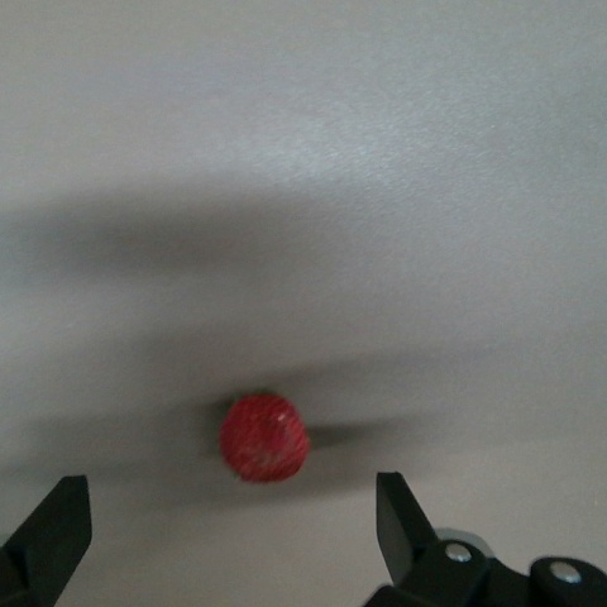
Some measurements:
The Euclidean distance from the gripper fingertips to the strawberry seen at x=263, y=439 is 17 millimetres.
